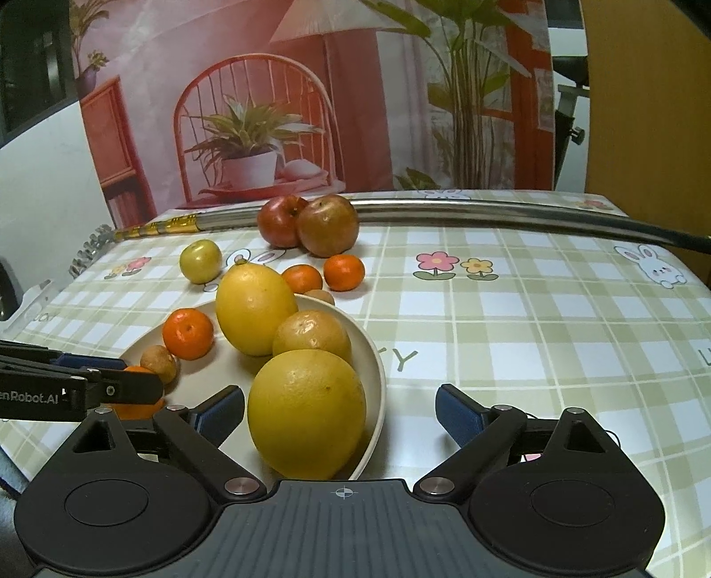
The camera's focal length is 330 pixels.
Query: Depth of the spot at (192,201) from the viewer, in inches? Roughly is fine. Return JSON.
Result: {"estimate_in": 31}
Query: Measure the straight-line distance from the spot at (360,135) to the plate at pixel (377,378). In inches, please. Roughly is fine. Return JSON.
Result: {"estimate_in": 25}
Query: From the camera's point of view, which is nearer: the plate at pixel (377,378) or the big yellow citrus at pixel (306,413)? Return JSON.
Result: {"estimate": "big yellow citrus"}
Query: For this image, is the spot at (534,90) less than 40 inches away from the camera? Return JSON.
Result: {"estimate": true}
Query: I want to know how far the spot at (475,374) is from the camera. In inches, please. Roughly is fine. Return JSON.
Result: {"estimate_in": 8}
